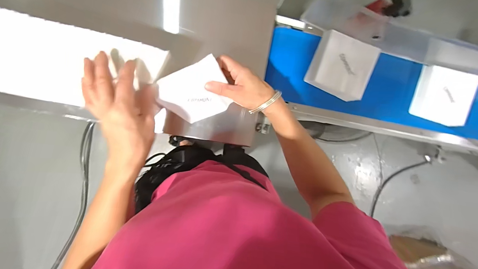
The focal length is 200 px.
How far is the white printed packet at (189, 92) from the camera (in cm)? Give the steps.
Edges: (158, 104), (223, 72)
Real span ≈ 13.1 cm
Apparent span = √((223 - 158)² + (104 - 72)²) = 72 px
Depth = focal length × real span / apparent span = 200 × 13.1 / 72 = 36.4 cm
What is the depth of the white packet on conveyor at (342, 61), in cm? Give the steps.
Edges: (353, 38), (330, 94)
Real span ≈ 13.4 cm
Apparent span = √((353 - 330)² + (94 - 38)²) = 61 px
Depth = focal length × real span / apparent span = 200 × 13.4 / 61 = 43.9 cm
